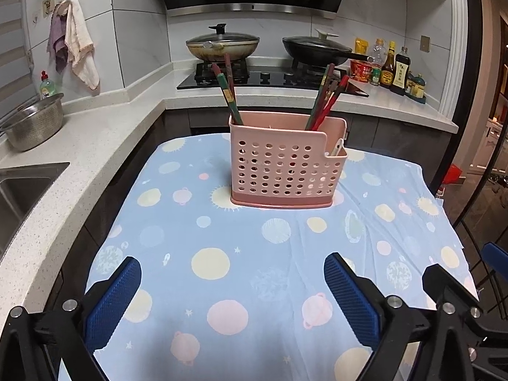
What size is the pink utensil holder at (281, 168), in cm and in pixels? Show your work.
Actual size ≈ 15.9 cm
Opposite edges: (285, 208), (289, 113)
Apparent size = √((289 − 285)² + (208 − 113)²) = 95 px
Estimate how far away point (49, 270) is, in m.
0.23
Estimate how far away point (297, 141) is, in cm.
29.7
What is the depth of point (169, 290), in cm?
26.9
